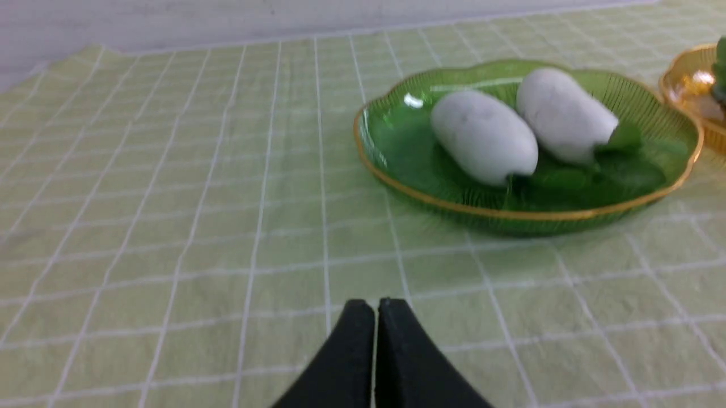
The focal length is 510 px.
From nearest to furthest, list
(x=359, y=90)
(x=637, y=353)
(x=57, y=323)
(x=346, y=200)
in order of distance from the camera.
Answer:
(x=637, y=353)
(x=57, y=323)
(x=346, y=200)
(x=359, y=90)

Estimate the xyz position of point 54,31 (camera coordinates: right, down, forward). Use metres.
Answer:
(-0.423, -0.244, 0.699)

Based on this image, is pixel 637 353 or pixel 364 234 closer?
pixel 637 353

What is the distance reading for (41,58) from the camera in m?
0.718

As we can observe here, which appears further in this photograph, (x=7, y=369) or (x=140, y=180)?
(x=140, y=180)

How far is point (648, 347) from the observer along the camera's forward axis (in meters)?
0.264

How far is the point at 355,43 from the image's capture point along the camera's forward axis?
0.679 m

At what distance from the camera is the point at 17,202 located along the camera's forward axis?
41.9cm

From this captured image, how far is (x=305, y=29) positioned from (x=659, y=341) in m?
0.617

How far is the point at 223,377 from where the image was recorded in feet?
0.874

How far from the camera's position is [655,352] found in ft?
0.859

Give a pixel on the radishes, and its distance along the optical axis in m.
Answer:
[484,137], 0.365 m

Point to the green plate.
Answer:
(397, 170)

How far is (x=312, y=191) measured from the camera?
1.328 feet

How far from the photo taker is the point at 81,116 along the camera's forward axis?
549mm

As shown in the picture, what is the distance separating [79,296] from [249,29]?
1.690ft

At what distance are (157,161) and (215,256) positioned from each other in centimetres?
16.0

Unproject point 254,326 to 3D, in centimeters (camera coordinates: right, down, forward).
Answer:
(-6.3, 6.7, 29.4)

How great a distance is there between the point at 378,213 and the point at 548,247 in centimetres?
11.9
